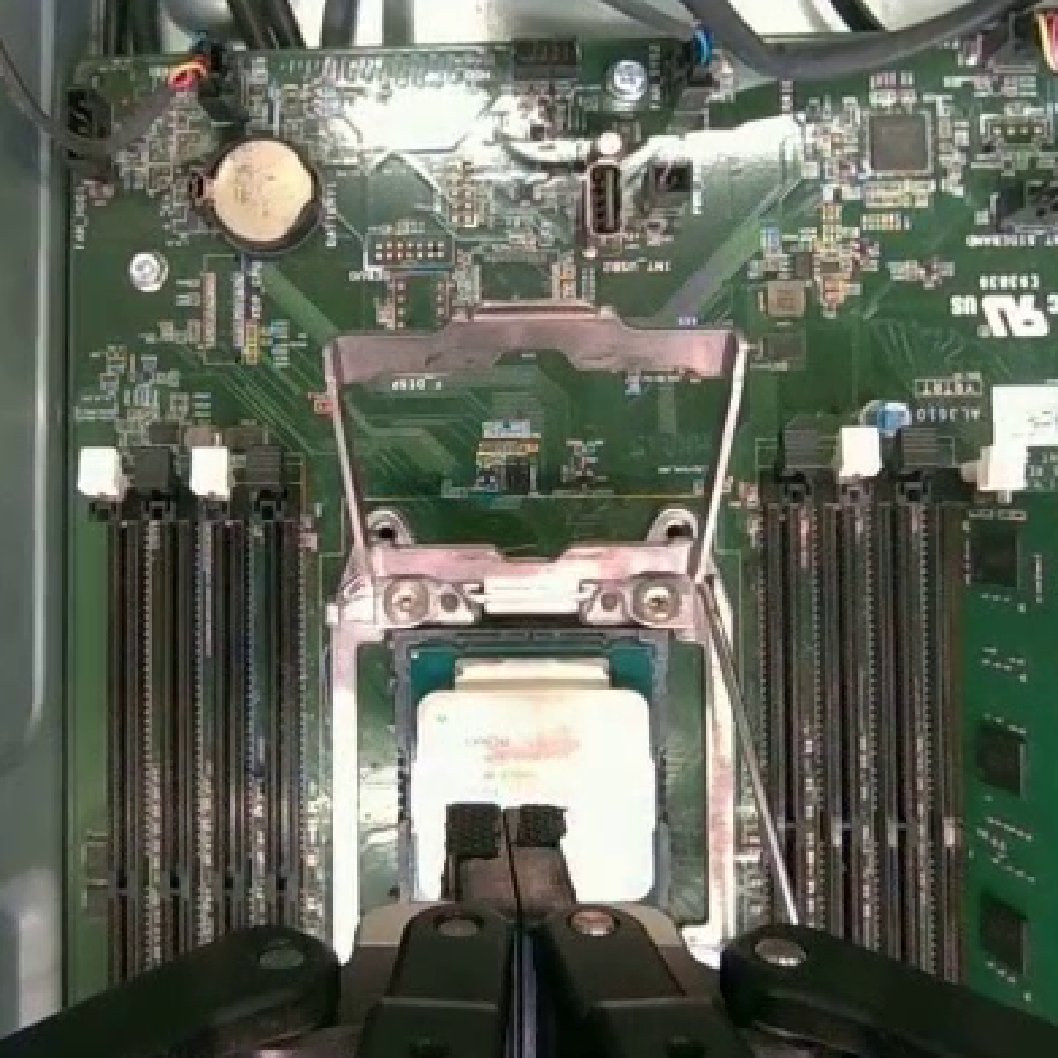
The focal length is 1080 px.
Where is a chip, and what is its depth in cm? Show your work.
Location: (526, 783)
Edges: (409, 779), (656, 779)
Apparent size = 656 - 409 = 247 px
Actual size ~ 4.5 cm
Depth = focal length * actual size / apparent size = 1080 * 4.5 / 247 = 19.7 cm
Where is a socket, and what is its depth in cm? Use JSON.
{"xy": [523, 591], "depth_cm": 19.9}
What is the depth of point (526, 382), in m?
0.207
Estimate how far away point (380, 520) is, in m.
0.206
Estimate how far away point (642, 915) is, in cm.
12.0
